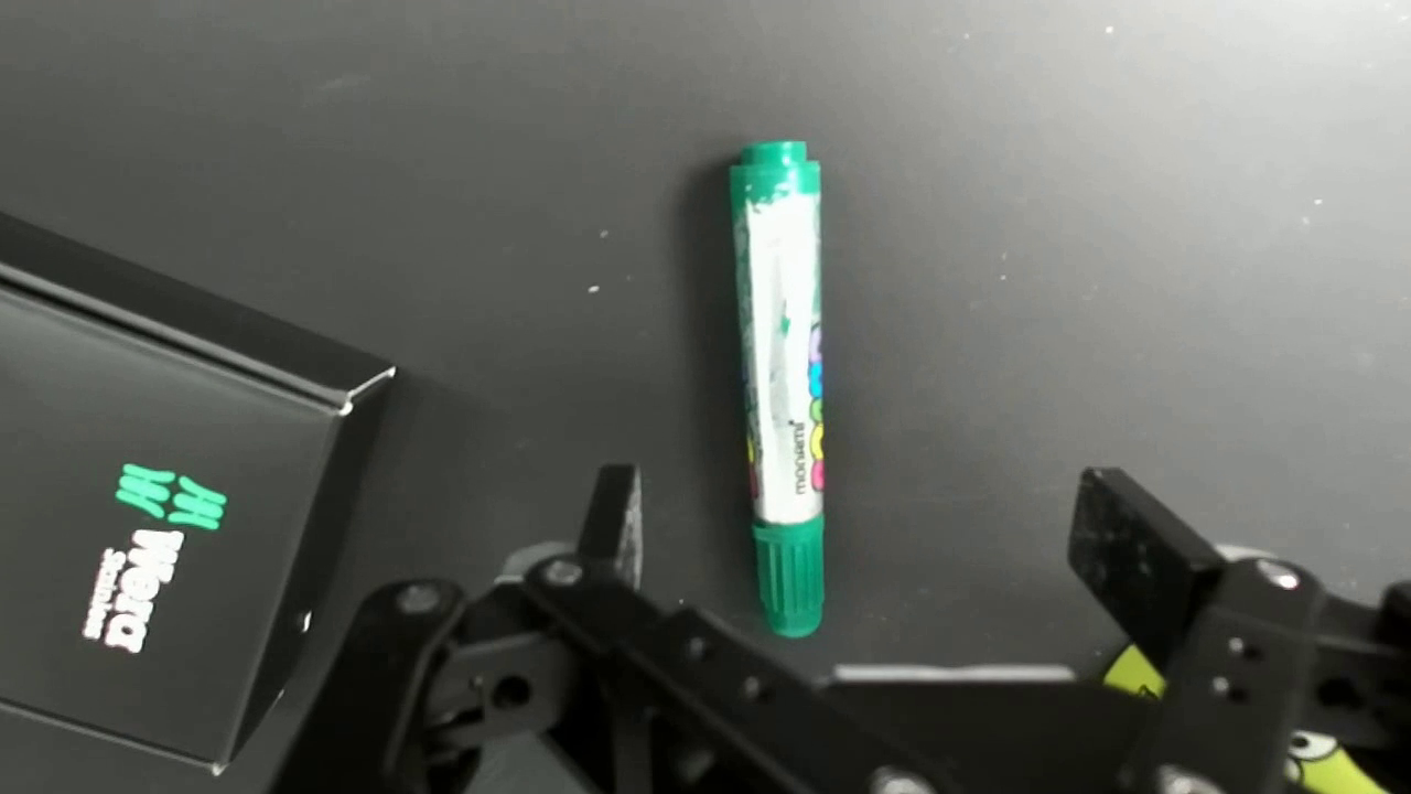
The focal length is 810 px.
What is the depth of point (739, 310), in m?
0.195
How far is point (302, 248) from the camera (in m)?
0.186
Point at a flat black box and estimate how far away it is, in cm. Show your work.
Position in the image: (165, 617)
Opposite edges: (64, 726), (199, 290)
Size in pixels = √((199 - 64)² + (726 - 290)²) = 456 px
Real size ≈ 10.0 cm
Depth = focal length × real size / size in pixels = 810 × 10.0 / 456 = 17.8 cm
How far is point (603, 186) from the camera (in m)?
0.186
